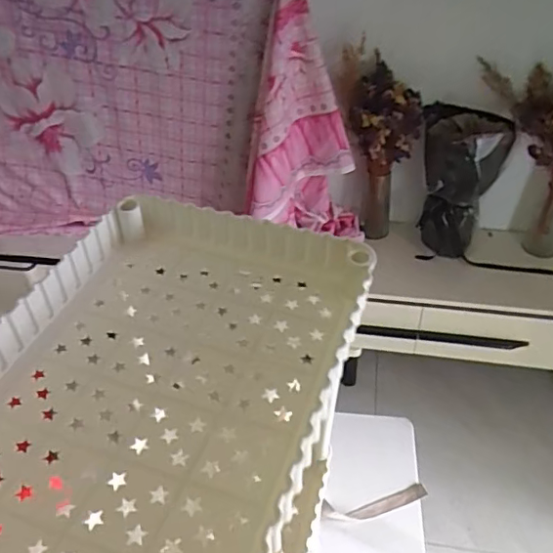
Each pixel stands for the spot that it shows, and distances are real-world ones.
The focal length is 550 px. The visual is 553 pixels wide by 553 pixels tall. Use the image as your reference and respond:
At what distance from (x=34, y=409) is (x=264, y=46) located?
116.2 cm

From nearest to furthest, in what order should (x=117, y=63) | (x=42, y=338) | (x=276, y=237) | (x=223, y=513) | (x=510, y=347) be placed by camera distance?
1. (x=223, y=513)
2. (x=42, y=338)
3. (x=276, y=237)
4. (x=117, y=63)
5. (x=510, y=347)

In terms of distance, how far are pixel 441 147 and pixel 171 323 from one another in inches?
51.01

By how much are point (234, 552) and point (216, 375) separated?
105 millimetres

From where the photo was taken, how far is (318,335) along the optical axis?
34.7 cm

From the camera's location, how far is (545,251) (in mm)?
1643

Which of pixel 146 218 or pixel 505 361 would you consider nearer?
pixel 146 218

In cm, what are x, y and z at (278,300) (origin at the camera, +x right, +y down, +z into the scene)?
(0.2, 1.6, 37.5)

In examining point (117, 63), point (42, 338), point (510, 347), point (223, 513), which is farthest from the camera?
point (510, 347)

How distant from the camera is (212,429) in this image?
30.0cm

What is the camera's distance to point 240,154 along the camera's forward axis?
1.491 meters

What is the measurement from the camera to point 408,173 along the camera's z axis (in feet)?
5.148

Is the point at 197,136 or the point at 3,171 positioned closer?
the point at 197,136

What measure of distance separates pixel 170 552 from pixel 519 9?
157.8cm

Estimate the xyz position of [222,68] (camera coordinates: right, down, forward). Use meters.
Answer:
(-0.139, -0.533, 1.401)

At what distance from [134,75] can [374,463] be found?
42.72 inches

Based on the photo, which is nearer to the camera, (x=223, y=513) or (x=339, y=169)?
(x=223, y=513)

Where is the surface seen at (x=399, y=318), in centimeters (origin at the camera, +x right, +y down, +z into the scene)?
(35.2, 11.9, 156.7)

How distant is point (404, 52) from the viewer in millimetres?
1491

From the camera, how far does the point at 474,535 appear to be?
1.414m

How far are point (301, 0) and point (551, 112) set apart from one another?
700 millimetres

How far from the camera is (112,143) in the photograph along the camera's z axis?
1555 mm

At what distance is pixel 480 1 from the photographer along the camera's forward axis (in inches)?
54.61
